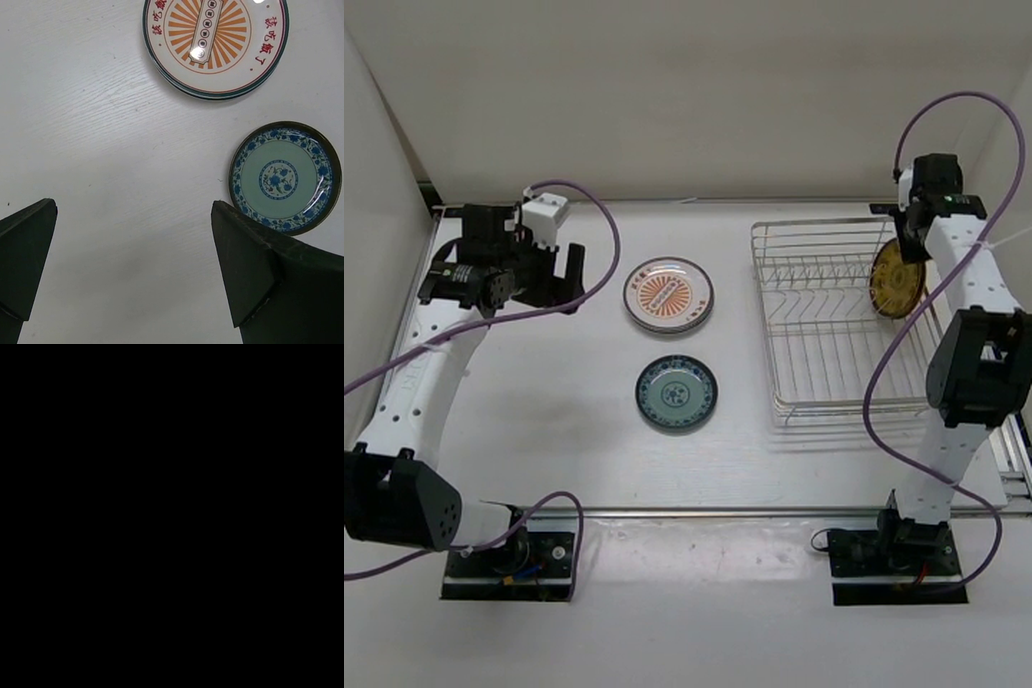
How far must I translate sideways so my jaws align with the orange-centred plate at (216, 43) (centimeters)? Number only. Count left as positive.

-9.6

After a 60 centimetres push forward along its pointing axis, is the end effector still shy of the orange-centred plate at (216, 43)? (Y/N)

N

